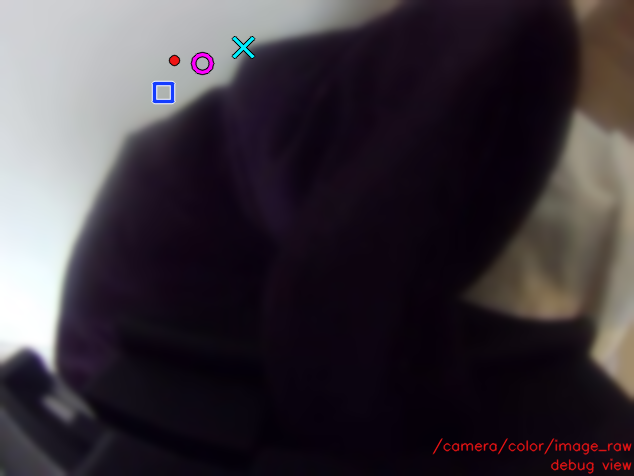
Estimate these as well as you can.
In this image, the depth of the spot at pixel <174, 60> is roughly 34.0 cm.
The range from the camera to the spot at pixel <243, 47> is 37.6 cm.
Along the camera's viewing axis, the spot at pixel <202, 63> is 36.6 cm out.
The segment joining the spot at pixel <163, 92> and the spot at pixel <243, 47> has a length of 14.0 cm.
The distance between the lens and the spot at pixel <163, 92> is 37.6 cm.
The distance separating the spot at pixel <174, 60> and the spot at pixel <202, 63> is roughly 4.4 cm.
